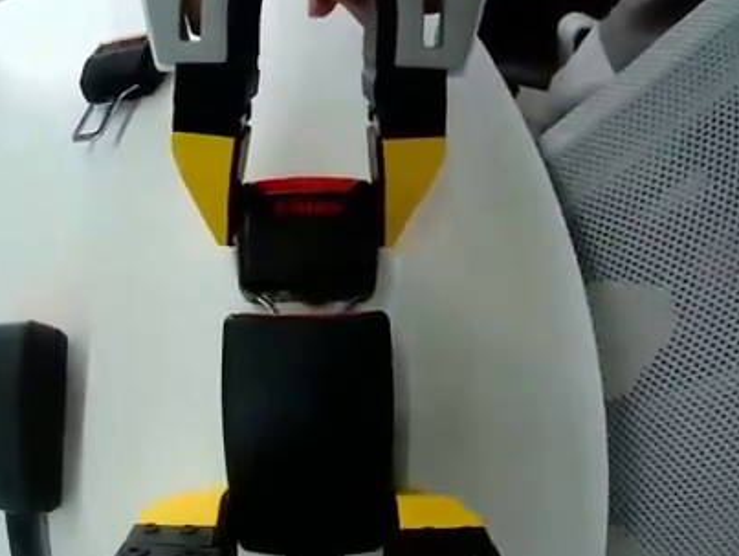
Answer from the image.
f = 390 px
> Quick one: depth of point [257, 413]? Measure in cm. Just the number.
9.5
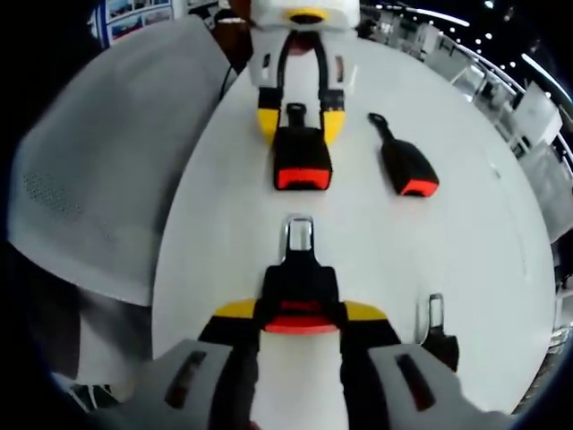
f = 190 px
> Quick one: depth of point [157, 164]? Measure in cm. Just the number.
16.9
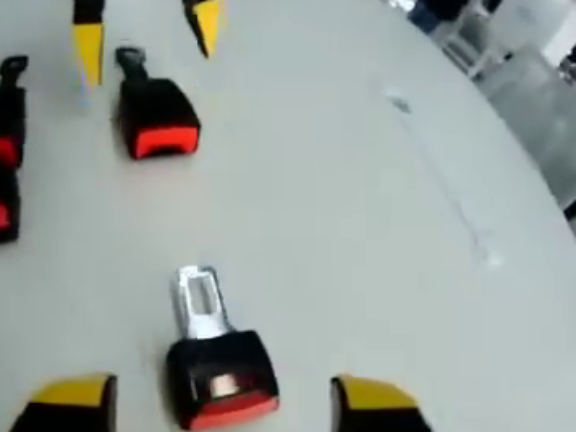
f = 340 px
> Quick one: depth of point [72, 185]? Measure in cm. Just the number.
18.7
